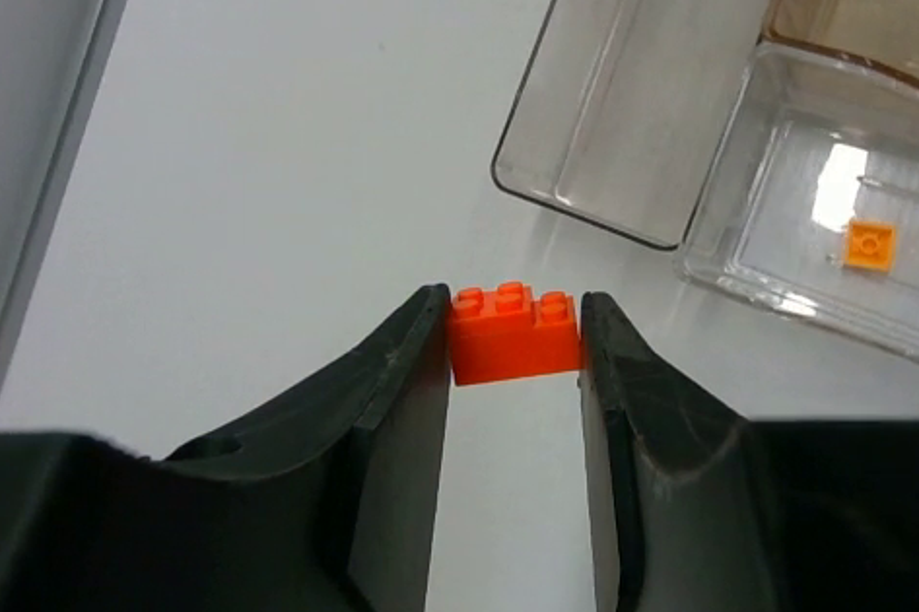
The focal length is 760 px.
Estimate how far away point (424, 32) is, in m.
0.362
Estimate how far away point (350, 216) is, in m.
0.367
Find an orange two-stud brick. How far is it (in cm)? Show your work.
Position in the image: (506, 335)
Edges: (506, 284), (519, 377)
Apparent size = sqrt((519 - 506)^2 + (377 - 284)^2) = 94 px
Real size ≈ 1.7 cm
Depth = focal length * real size / apparent size = 760 * 1.7 / 94 = 13.7 cm
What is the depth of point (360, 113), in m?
0.371
